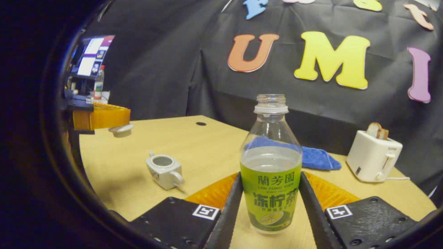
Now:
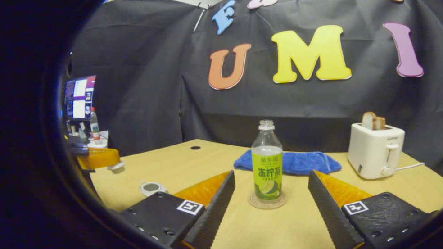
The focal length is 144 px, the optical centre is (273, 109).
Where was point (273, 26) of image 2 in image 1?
[304, 24]
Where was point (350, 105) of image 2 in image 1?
[360, 113]
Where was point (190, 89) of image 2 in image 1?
[206, 66]
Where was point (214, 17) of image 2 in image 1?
[246, 2]
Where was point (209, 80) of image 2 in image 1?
[228, 60]
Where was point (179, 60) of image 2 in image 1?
[201, 35]
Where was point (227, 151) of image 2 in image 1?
[232, 132]
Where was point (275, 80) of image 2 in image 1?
[296, 74]
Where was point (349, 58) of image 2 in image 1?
[369, 71]
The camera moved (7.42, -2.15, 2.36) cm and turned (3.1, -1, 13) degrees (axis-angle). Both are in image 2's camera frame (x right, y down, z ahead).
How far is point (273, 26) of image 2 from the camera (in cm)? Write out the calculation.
In image 1: (304, 24)
Lens distortion: too large to triangulate
Depth by eye ≈ 72.0 cm
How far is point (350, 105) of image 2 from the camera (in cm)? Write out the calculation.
In image 1: (360, 113)
Lens distortion: too large to triangulate
Depth by eye ≈ 52.3 cm
